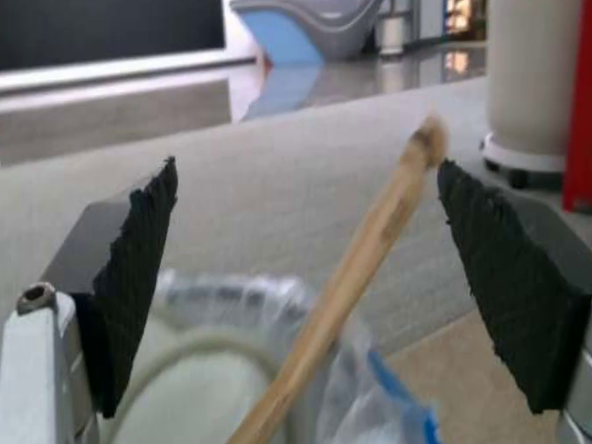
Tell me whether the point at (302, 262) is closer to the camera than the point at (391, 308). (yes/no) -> no
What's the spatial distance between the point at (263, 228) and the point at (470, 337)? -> 660 millimeters
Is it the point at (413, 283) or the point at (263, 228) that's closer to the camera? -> the point at (413, 283)
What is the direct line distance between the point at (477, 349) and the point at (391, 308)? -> 178 millimeters
